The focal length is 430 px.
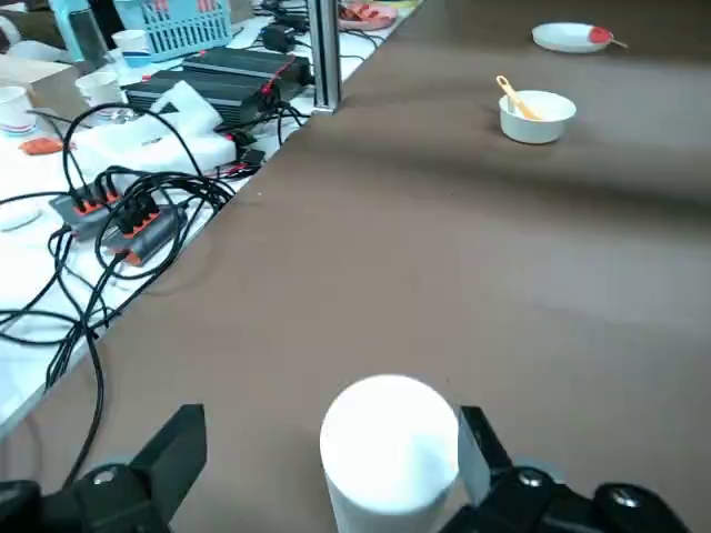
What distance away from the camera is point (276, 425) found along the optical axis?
1.213 ft

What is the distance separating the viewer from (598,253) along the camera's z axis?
1.667ft

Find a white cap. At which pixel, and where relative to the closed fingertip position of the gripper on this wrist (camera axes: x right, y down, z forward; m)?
(389, 444), offset (0.021, 0.019, 0.018)

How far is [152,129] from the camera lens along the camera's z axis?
64.7 centimetres

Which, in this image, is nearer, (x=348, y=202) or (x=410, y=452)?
(x=410, y=452)

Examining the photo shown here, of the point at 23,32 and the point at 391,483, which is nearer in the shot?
the point at 391,483

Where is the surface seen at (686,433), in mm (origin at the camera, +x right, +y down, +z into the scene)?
(269, 132, 350)

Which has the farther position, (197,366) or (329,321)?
(329,321)

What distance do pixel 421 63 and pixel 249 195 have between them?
0.60 metres

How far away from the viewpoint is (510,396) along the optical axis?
380 mm

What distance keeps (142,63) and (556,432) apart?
3.682 feet

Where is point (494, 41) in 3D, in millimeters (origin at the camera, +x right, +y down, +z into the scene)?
(347, -584, 1080)

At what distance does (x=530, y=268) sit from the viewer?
0.50m

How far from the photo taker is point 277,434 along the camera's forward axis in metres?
0.36

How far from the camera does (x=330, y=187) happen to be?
63.1 centimetres

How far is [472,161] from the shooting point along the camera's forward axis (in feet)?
2.19

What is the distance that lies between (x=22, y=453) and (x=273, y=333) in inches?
9.09

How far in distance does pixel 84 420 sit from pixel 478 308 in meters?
0.39
